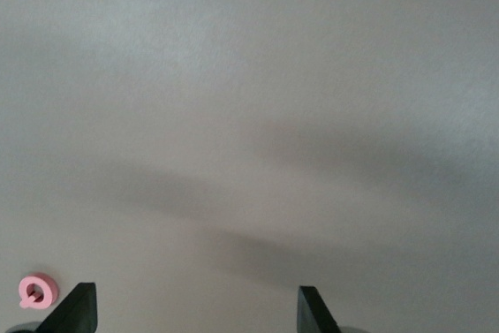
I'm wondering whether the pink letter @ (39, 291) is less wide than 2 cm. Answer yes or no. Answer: No.
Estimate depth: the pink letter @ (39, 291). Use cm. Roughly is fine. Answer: About 31 cm.
